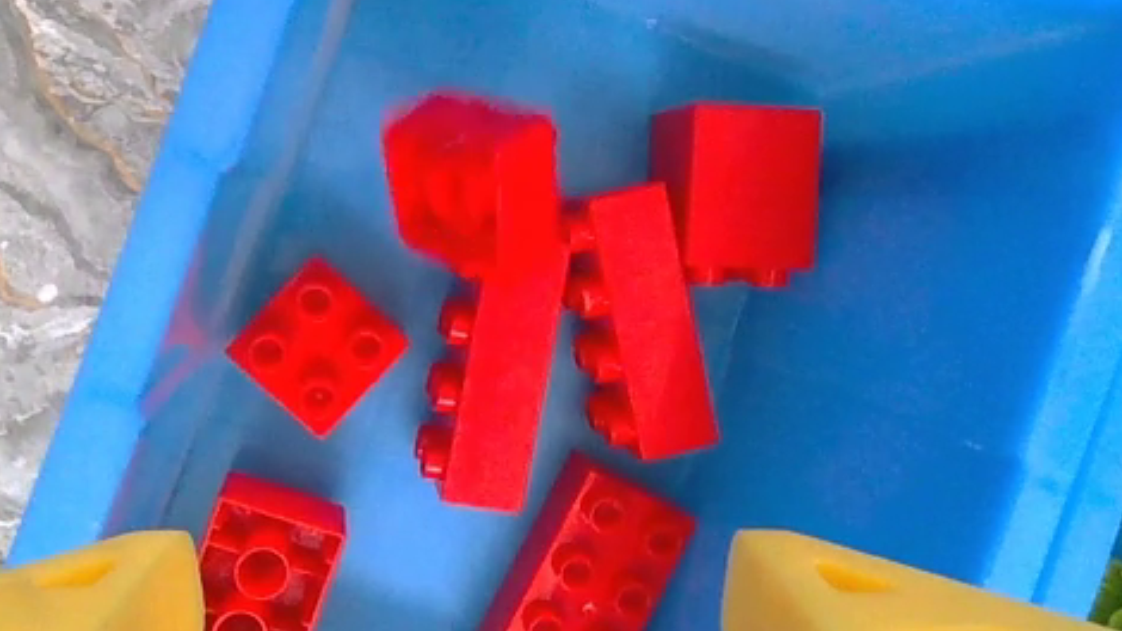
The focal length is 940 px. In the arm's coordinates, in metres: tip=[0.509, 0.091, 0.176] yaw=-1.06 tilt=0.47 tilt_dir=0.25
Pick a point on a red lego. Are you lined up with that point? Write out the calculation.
Red lego: pixel (576, 598)
Spot straight below the gripper: (390, 383)
Error right in the image ≈ 0.047 m
Error up in the image ≈ -0.056 m
Image right, in the arm's axes = (cos(yaw), sin(yaw)) = (cos(-1.06), sin(-1.06)) = (0.489, -0.872)
Image up, in the arm's axes = (-sin(yaw), cos(yaw)) = (0.872, 0.489)
Move = error right · image right + error up · image up = 0.047 · (0.489, -0.872) + (-0.056) · (0.872, 0.489) = (-0.026, -0.068) m
Target = tip + move = (0.509, 0.091) + (-0.026, -0.068) = (0.483, 0.023) m
Length of the move = √((-0.026)² + (-0.068)²) = 0.073 m
Lined up (within 0.02 m)? 0.073 ≥ 0.02, so no
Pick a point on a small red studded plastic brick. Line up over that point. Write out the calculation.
Small red studded plastic brick: pixel (275, 538)
Spot straight below the gripper: (390, 383)
Error right in the image ≈ -0.027 m
Error up in the image ≈ -0.036 m
Image right, in the arm's axes = (cos(yaw), sin(yaw)) = (cos(-1.06), sin(-1.06)) = (0.489, -0.872)
Image up, in the arm's axes = (-sin(yaw), cos(yaw)) = (0.872, 0.489)
Move = error right · image right + error up · image up = -0.027 · (0.489, -0.872) + (-0.036) · (0.872, 0.489) = (-0.045, 0.006) m
Target = tip + move = (0.509, 0.091) + (-0.045, 0.006) = (0.464, 0.097) m
Length of the move = √((-0.045)² + 0.006²) = 0.045 m
Lined up before moving (within 0.02 m)? 0.045 ≥ 0.02, so no
